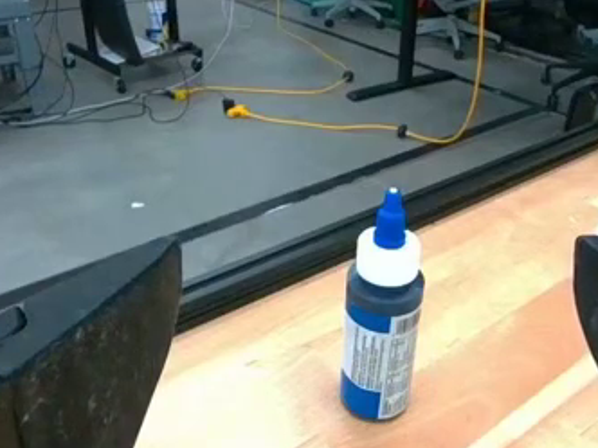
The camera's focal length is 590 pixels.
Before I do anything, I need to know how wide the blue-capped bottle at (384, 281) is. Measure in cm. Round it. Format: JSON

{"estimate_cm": 3}

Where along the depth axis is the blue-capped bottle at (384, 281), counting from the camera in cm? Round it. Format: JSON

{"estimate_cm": 24}

